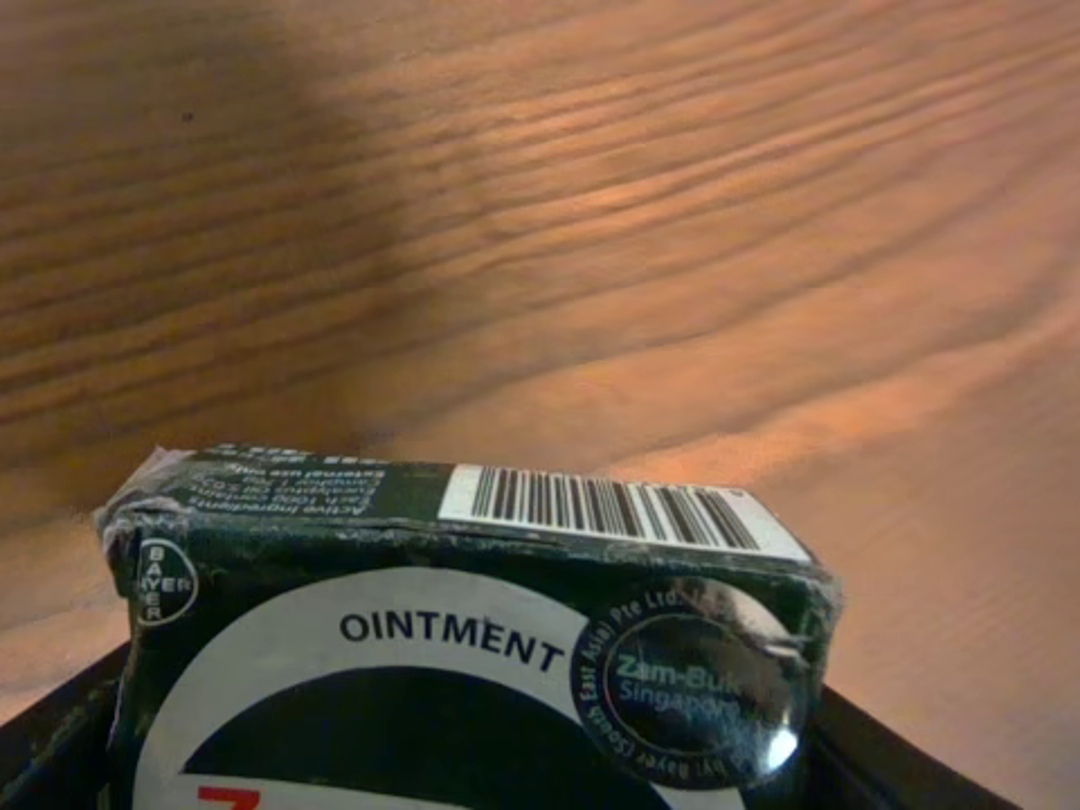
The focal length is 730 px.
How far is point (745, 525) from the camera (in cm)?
7.1
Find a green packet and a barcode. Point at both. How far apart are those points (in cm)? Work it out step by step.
Green packet: pixel (442, 633), depth: about 6.2 cm
Barcode: pixel (712, 518), depth: about 7.2 cm
Gap across the image: about 2.8 cm
Depth gap = 7.2 - 6.2 = 1.0 cm
Total distance = sqrt(gap across the image^2 + depth gap^2) = sqrt(2.8^2 + 1.0^2) = 3.0 cm
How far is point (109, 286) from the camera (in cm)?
14.4
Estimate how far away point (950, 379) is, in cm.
20.5
